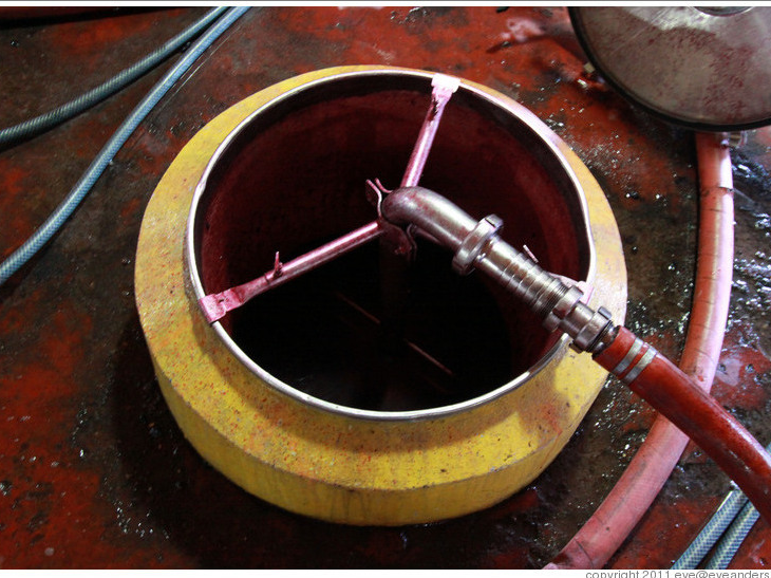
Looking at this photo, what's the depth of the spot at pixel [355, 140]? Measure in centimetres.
128.9 centimetres
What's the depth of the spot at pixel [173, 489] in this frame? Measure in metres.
1.156 metres
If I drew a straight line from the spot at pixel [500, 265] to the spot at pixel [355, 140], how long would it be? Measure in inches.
17.9 inches
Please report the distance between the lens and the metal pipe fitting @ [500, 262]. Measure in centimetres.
92.7 centimetres
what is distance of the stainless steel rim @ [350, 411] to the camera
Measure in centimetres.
90.1 centimetres
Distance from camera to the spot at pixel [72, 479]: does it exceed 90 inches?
no
